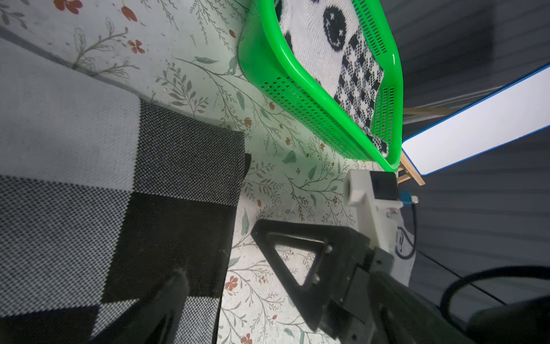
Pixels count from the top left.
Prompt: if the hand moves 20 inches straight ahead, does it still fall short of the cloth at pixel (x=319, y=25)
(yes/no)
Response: No.

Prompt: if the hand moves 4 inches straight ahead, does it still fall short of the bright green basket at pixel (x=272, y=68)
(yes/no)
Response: Yes.

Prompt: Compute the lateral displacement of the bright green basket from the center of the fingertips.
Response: Left: 0.1 inches.

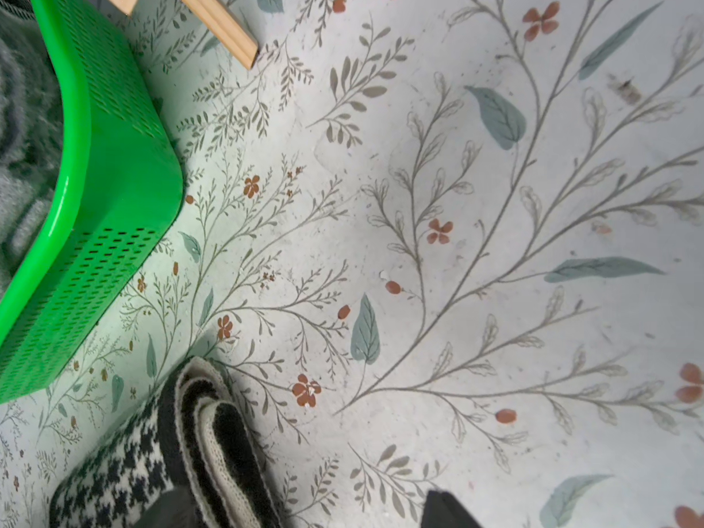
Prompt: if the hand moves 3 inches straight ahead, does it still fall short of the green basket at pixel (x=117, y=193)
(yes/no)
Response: Yes.

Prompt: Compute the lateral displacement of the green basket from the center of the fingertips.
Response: Left: 4.8 inches.

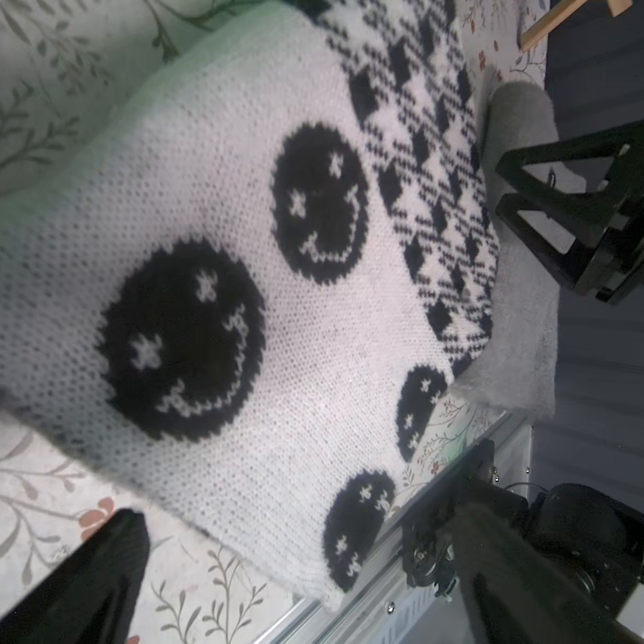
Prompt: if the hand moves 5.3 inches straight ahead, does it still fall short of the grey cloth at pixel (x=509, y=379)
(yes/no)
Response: Yes.

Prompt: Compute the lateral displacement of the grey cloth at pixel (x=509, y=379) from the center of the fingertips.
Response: Right: 8.2 inches.

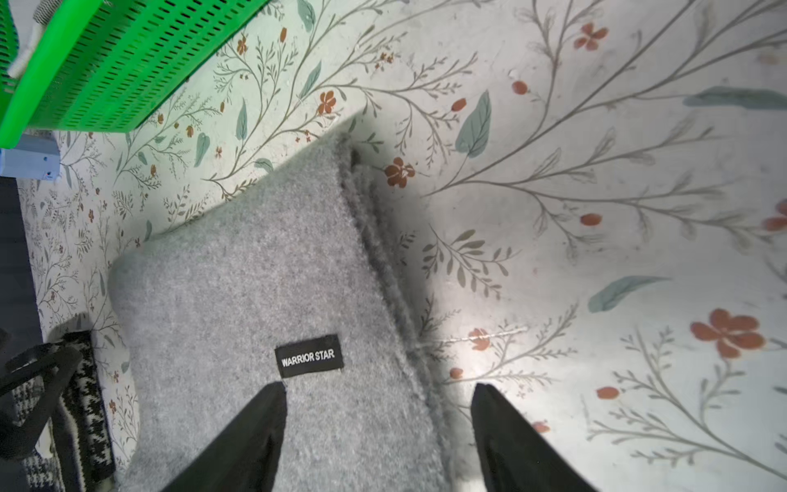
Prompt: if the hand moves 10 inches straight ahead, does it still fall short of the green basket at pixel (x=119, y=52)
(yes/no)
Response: No.

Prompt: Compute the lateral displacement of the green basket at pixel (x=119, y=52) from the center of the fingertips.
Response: Left: 8.3 inches.

